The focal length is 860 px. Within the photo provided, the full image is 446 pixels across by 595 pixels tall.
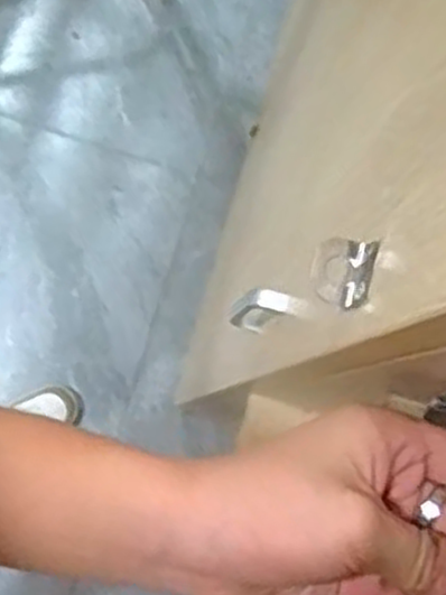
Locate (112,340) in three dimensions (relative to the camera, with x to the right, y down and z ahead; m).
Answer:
(-0.183, 0.070, 1.408)

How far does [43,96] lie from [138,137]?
0.169 m

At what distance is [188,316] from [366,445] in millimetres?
1071

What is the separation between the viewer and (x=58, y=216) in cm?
135.8

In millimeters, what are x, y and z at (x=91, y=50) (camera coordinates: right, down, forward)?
(-219, -408, 1411)

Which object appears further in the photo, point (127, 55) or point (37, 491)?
point (127, 55)

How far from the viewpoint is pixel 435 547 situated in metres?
0.305

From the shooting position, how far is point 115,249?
136.6 cm

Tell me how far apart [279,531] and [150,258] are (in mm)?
1114

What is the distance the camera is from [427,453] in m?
0.321

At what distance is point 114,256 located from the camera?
4.493 ft

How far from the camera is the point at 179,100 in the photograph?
4.719 ft

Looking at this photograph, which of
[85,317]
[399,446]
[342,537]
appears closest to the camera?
[342,537]

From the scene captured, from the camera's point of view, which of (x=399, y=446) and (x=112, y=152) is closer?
(x=399, y=446)

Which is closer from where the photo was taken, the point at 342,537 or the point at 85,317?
the point at 342,537

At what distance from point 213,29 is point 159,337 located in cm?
52.5

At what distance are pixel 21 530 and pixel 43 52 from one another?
4.008 ft

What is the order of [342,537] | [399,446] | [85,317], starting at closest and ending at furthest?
[342,537]
[399,446]
[85,317]

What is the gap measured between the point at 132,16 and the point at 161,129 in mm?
202

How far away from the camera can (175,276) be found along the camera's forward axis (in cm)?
139.2

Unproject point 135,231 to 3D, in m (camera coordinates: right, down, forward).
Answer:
(-0.142, -0.106, 1.374)

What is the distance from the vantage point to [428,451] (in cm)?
32.2

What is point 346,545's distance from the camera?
11.41 inches
